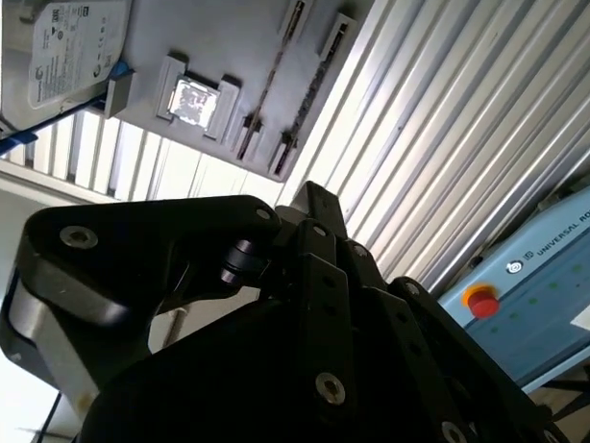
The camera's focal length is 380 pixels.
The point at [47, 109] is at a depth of 9.3 in.
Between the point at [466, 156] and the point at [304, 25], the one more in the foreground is the point at [304, 25].
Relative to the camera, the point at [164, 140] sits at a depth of 14.1 in.
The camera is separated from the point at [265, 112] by 13.2 in.
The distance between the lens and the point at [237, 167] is 14.5 in.
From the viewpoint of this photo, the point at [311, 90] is 12.8 in away.
